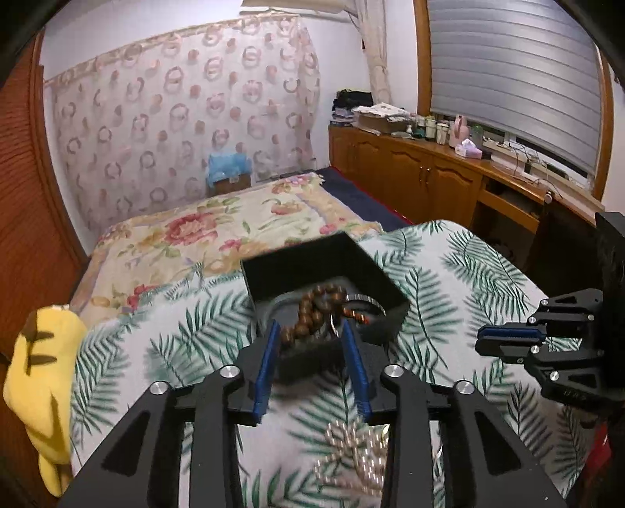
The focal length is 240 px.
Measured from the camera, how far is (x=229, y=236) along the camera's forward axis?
92.9 centimetres

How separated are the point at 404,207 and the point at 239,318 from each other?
1.577 m

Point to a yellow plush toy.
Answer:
(43, 387)

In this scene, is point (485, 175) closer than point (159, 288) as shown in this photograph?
No

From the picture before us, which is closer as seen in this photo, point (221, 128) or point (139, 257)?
point (139, 257)

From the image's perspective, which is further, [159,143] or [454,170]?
[159,143]

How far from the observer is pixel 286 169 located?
202.6cm

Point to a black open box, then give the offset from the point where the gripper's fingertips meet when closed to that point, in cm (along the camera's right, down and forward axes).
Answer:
[363, 270], offset (5.7, -3.0, 12.9)

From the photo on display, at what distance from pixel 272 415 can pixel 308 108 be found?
7.226 ft

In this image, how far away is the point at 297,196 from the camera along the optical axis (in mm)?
1196

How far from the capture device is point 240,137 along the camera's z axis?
1723 mm

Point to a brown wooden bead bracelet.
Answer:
(313, 313)

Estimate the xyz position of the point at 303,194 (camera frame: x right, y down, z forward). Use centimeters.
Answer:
(-4.5, -37.4, 122.1)

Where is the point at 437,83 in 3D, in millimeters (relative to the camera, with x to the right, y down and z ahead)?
(971, -1416, 1263)

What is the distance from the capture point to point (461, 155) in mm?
1089

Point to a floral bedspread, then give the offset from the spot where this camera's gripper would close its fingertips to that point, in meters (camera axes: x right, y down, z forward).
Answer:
(219, 231), offset (-0.398, -0.184, 0.839)

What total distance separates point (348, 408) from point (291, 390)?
2.08 inches

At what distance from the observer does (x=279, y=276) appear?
0.272 metres

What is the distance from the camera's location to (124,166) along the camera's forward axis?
52.59 inches

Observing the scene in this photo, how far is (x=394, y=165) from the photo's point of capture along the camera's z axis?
1.504 metres

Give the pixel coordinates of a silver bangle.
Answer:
(365, 300)

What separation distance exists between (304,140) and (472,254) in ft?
6.460
